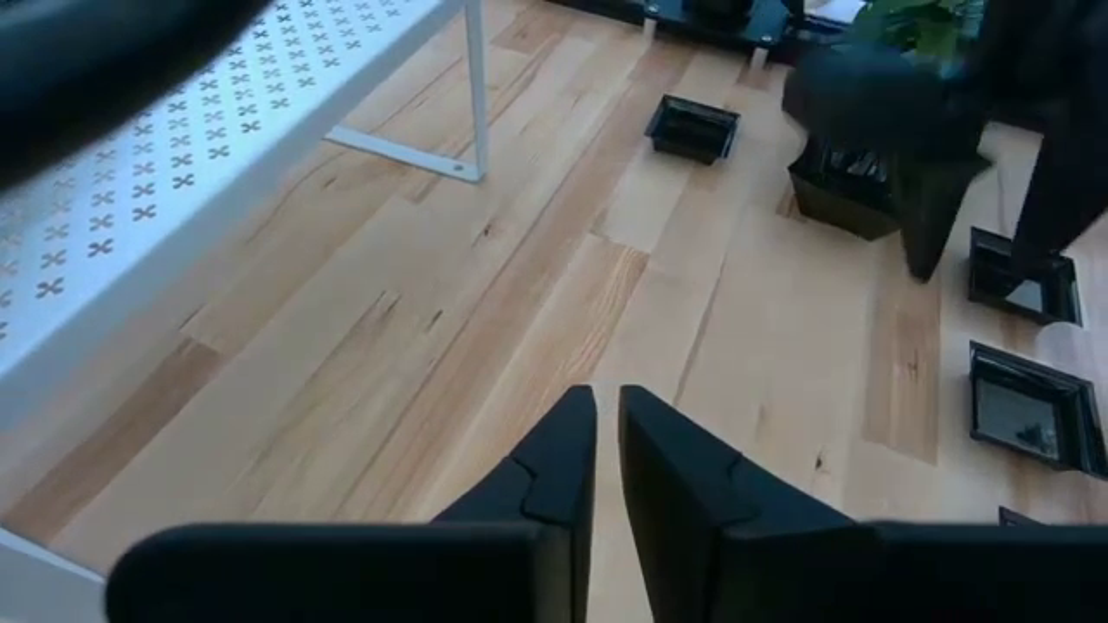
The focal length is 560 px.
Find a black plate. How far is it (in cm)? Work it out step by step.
Pixel: (689, 128)
Edges: (653, 118), (731, 142)
Apparent size = √((731 − 653)² + (142 − 118)²) = 82 px
Physical size ≈ 6.1 cm
Distance from the camera = focal length × physical size / apparent size = 560 × 6.1 / 82 = 41.7 cm
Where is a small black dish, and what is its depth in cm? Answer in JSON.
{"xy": [1032, 295], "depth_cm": 34.9}
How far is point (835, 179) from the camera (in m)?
0.383
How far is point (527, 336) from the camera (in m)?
0.314
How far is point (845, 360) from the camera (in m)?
0.318
